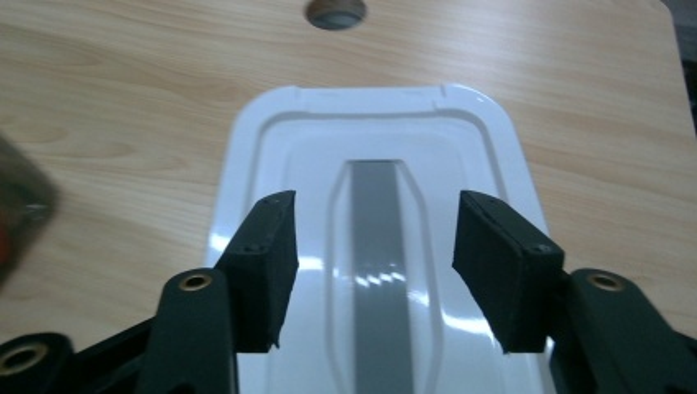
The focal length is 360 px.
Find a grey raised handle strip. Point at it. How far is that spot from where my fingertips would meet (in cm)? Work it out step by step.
Where the fingertips would meet: at (375, 217), depth ≈ 11.2 cm
Grey raised handle strip: at (378, 238), depth ≈ 18.2 cm
Ahead = object depth - fingertip depth = 18.2 - 11.2 = 7.0 cm
Right of the fingertips ≈ 0.7 cm
Down from the fingertips ≈ 1.5 cm
Straight-line distance = √(ahead² + right² + down²) = √(7.0² + 0.7² + 1.5²) = 7.2 cm
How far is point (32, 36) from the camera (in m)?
0.271
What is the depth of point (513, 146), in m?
0.209
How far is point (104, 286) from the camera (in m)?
0.181
